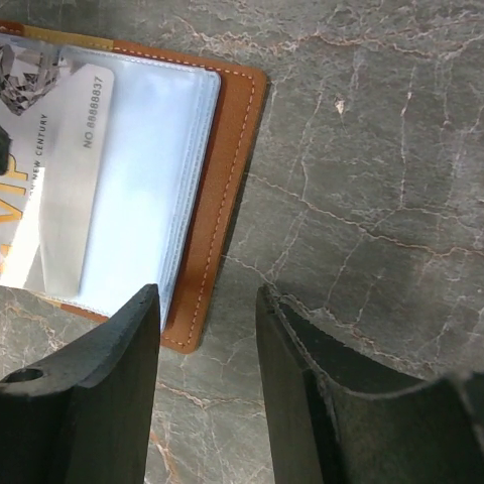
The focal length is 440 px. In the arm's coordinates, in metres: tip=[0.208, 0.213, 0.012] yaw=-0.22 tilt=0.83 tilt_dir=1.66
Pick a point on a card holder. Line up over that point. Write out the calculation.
Card holder: at (231, 135)
Going straight down, the gripper lands at: (216, 287)
Error right in the picture ≈ 0.006 m
Error up in the picture ≈ 0.054 m
Picture right, in the arm's axes = (cos(yaw), sin(yaw)) = (cos(-0.22), sin(-0.22)) = (0.976, -0.218)
Picture up, in the arm's axes = (-sin(yaw), cos(yaw)) = (0.218, 0.976)
Move = error right × picture right + error up × picture up = 0.006 × (0.976, -0.218) + 0.054 × (0.218, 0.976) = (0.018, 0.051) m
Goal = tip + move = (0.208, 0.213) + (0.018, 0.051) = (0.226, 0.264) m
Distance to move = √(0.018² + 0.051²) = 0.054 m
Lined up before the move (within 0.02 m)? 0.054 ≥ 0.02, so no
